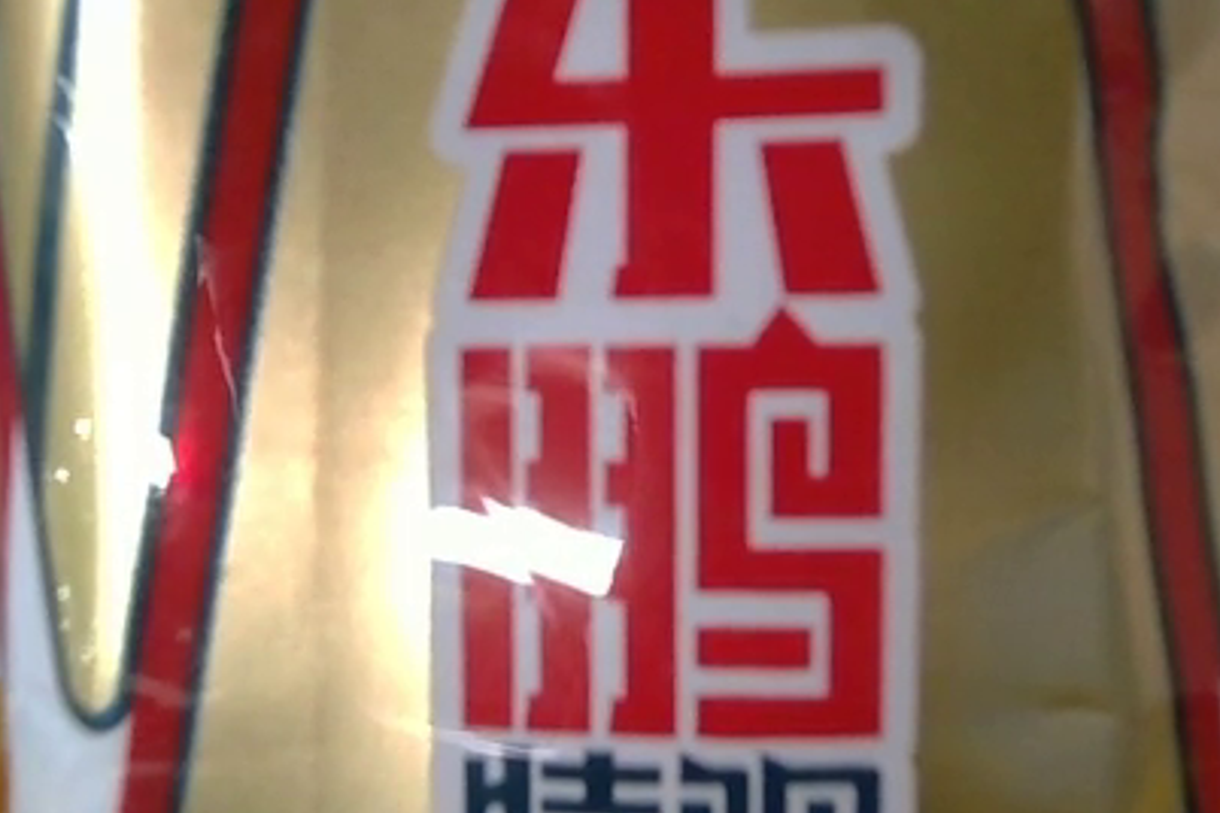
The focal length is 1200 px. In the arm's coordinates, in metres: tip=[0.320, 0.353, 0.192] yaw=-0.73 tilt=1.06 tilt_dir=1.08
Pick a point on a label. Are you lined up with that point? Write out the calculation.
Label: pixel (696, 295)
Going straight down, the gripper lands at: (675, 690)
Error right in the picture ≈ 0.021 m
Error up in the picture ≈ 0.004 m
Picture right, in the arm's axes = (cos(yaw), sin(yaw)) = (cos(-0.73), sin(-0.73)) = (0.745, -0.667)
Picture up, in the arm's axes = (-sin(yaw), cos(yaw)) = (0.667, 0.745)
Move = error right * picture right + error up * picture up = 0.021 * (0.745, -0.667) + 0.004 * (0.667, 0.745) = (0.018, -0.011) m
New position = tip + move = (0.320, 0.353) + (0.018, -0.011) = (0.338, 0.342) m
Length of the move = sqrt(0.018^2 + (-0.011)^2) = 0.021 m
Lined up (within 0.02 m)? 0.021 >= 0.02, so no
